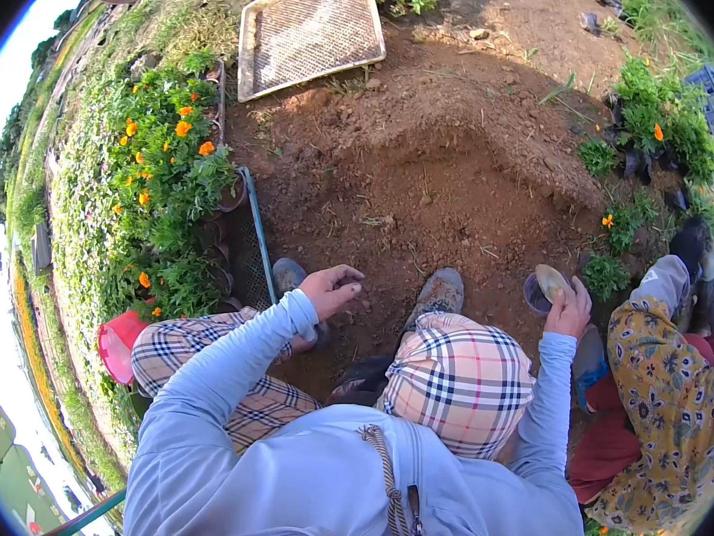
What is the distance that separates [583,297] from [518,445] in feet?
0.886

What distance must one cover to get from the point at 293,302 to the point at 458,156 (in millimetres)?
397

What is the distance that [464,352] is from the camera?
0.209 metres

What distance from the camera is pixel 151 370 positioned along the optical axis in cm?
29.6

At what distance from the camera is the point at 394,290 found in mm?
633

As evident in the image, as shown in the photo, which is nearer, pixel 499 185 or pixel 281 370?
pixel 499 185

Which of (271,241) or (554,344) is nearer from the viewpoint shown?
(554,344)

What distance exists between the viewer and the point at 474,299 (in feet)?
1.911

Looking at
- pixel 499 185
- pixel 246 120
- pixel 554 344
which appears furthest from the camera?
pixel 246 120

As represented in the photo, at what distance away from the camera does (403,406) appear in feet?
0.769

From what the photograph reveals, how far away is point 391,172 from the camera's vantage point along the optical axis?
0.549 meters

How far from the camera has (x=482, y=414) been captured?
17.7 centimetres

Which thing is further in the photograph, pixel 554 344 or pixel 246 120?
pixel 246 120

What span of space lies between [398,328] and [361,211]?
11.33 inches

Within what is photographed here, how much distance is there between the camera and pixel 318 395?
0.747m

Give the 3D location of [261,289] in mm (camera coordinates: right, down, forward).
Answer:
(-254, 57, 698)

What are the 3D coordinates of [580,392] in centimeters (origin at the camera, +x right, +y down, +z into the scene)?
(58.5, 31.8, 48.3)

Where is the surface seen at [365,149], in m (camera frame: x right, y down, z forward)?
(0.018, -0.241, 0.527)

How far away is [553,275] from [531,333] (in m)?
0.227

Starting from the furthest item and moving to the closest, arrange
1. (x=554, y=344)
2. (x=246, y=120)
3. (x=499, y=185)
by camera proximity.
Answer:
(x=246, y=120) → (x=499, y=185) → (x=554, y=344)

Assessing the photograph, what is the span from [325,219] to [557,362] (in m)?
0.567

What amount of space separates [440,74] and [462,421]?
0.625m

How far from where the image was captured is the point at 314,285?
37.6 cm
